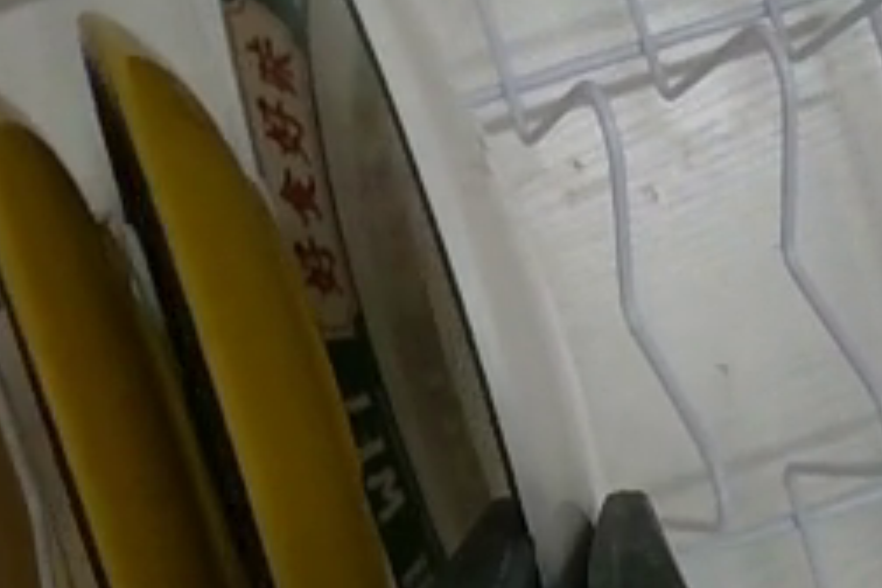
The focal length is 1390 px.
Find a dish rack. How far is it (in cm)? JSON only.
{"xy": [852, 176], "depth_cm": 32.8}
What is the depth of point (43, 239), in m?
0.18
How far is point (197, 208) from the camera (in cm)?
17.9
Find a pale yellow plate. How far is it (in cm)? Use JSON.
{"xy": [99, 362], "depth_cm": 17.9}
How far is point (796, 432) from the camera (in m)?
0.33
